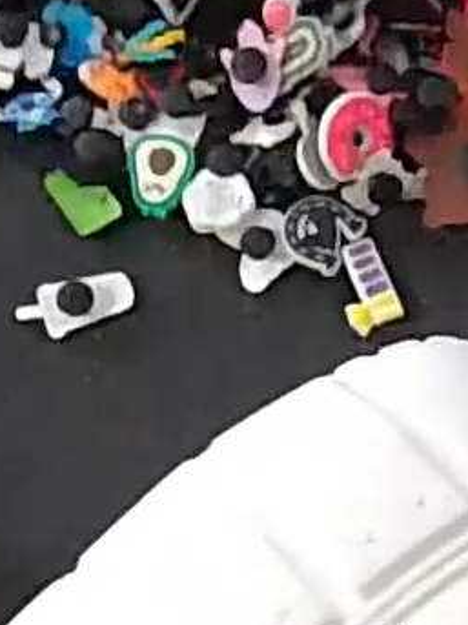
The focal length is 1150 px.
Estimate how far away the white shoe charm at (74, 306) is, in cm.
36.4
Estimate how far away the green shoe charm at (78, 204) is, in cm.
37.9
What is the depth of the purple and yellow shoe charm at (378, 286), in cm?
36.6
